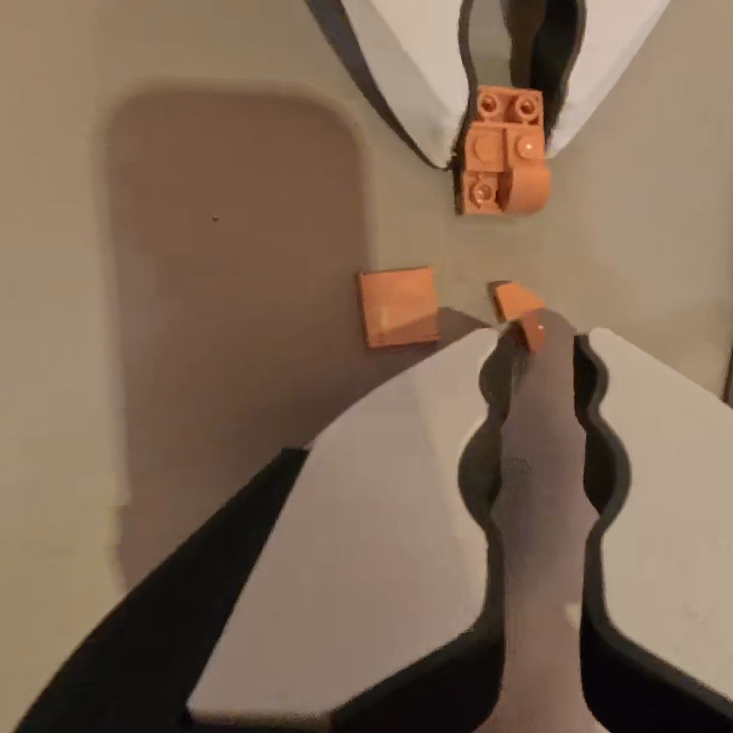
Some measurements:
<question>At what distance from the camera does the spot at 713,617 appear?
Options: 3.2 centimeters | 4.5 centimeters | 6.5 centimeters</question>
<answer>6.5 centimeters</answer>
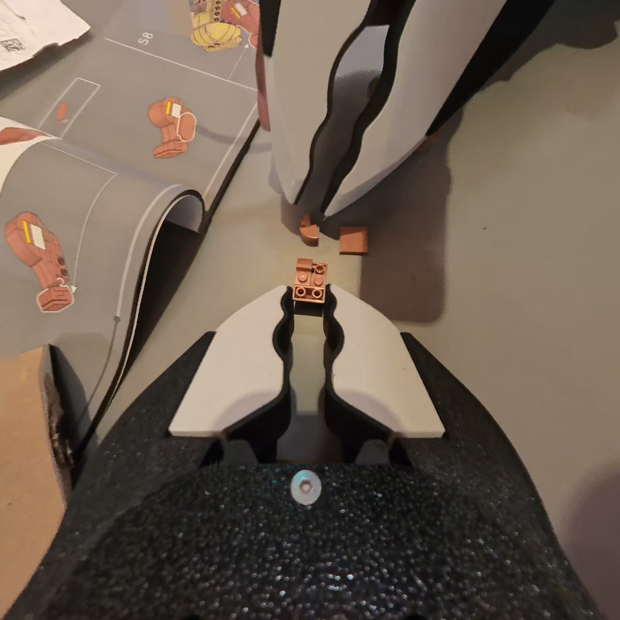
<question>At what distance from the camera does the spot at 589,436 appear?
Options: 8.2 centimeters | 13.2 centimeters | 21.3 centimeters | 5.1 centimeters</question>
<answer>13.2 centimeters</answer>
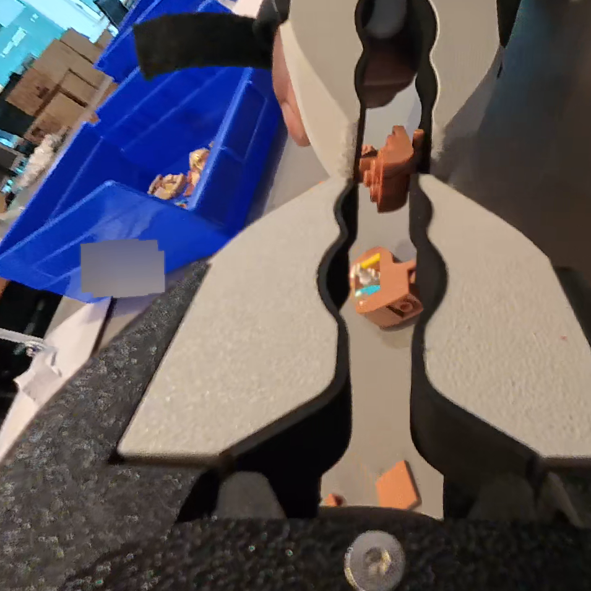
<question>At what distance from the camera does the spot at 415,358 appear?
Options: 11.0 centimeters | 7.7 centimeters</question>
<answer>7.7 centimeters</answer>
